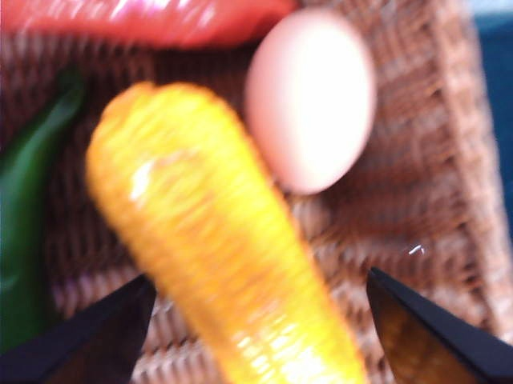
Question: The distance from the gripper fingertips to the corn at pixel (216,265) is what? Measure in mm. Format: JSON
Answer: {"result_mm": 26}

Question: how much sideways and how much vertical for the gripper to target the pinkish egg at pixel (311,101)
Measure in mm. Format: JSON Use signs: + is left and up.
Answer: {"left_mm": -15, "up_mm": 57}

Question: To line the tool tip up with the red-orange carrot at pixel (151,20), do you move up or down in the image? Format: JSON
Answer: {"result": "up"}

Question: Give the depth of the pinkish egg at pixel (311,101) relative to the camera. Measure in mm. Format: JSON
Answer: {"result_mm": 119}

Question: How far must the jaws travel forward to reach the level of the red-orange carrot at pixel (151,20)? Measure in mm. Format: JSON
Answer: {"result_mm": 23}

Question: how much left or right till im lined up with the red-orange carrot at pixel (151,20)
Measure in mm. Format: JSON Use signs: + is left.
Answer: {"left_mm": 36}

